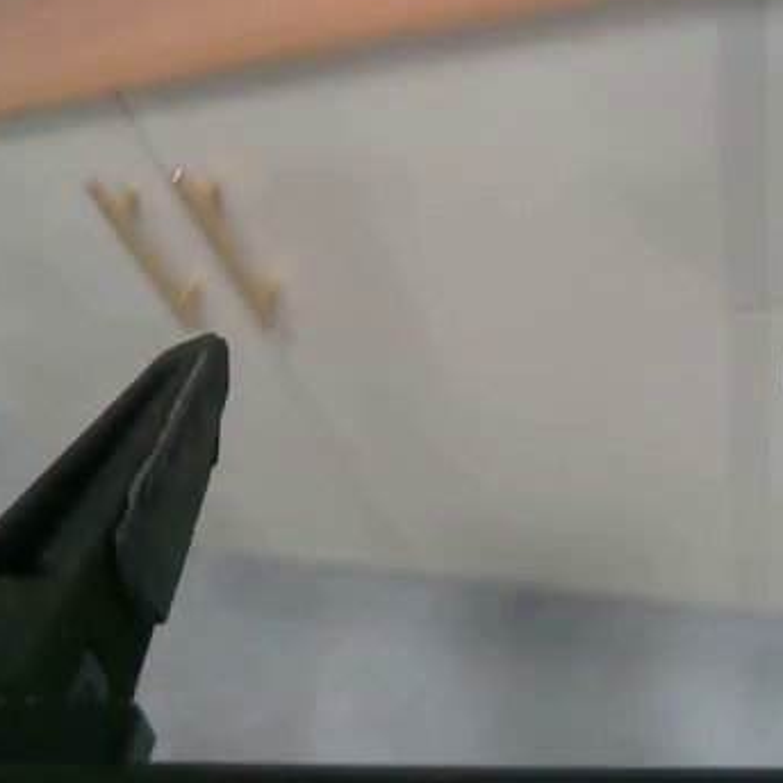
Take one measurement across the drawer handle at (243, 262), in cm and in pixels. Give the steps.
True size ~ 13.3 cm
Opposite edges: (190, 176), (275, 314)
Size in pixels = sqrt((275 - 190)**2 + (314 - 176)**2) = 162 px
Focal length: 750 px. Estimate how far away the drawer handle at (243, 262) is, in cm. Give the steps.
Depth = focal length * true size / size in pixels = 750 * 13.3 / 162 = 61.6 cm
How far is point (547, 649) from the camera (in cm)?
93.1
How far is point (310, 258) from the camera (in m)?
0.572
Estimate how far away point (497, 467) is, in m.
0.715
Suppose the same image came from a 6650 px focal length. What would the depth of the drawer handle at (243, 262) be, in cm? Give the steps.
Depth = focal length * true size / size in pixels = 6650 * 13.3 / 162 = 546.0 cm
